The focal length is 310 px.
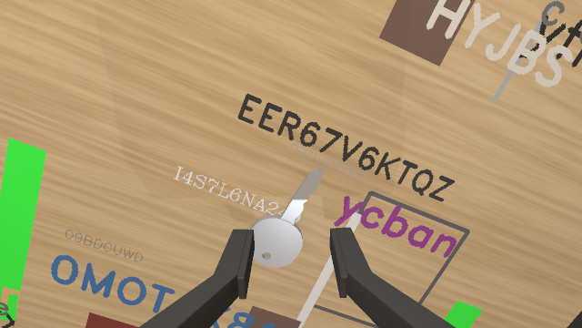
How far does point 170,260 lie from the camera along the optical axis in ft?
0.493

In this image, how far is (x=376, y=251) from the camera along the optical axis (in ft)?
0.492

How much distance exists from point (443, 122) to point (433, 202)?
0.037 metres

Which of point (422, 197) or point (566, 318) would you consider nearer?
point (422, 197)

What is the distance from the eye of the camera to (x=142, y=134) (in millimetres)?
131

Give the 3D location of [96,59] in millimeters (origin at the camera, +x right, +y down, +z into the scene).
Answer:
(-76, -41, 122)

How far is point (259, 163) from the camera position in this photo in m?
0.136

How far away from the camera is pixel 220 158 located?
5.30 inches

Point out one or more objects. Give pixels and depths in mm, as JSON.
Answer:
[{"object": "key", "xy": [283, 228], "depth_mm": 142}]

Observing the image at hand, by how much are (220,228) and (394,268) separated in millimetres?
87

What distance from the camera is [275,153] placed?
0.441ft

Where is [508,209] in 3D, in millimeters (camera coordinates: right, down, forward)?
(101, 21, 144)

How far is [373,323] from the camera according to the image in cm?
16.4

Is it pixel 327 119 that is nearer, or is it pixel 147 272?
pixel 327 119

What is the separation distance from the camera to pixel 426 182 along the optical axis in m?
0.139

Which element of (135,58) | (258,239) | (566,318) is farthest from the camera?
(566,318)

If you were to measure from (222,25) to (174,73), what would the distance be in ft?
0.088

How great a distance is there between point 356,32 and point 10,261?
0.189 m
